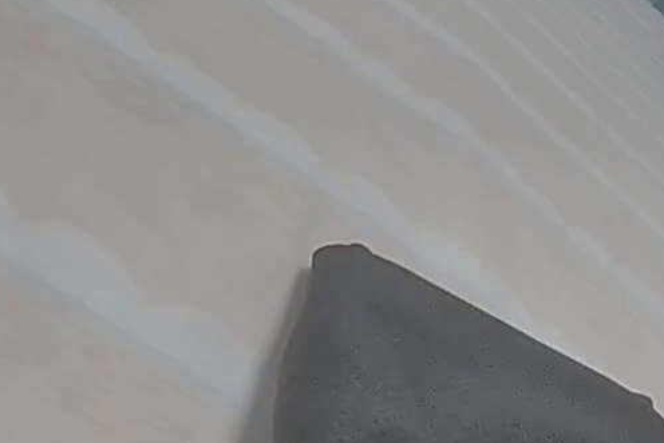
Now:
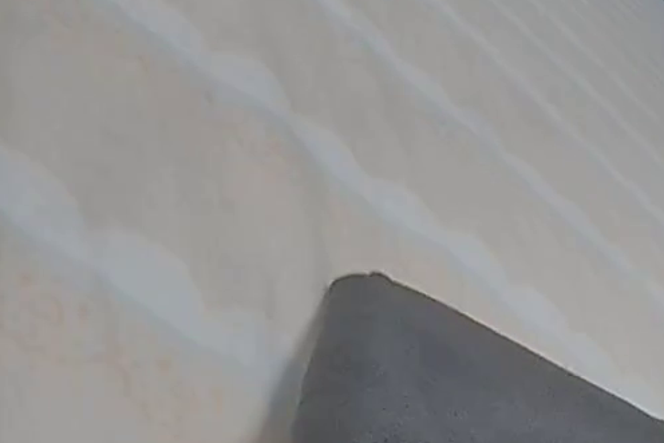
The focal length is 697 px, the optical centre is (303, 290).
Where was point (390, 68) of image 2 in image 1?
out of view
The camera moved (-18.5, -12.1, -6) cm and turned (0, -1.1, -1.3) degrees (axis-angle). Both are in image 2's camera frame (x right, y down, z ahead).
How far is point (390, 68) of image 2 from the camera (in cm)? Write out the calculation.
Same point in image 1: out of view, so can't triangulate
Depth by eye ≈ 23.7 cm
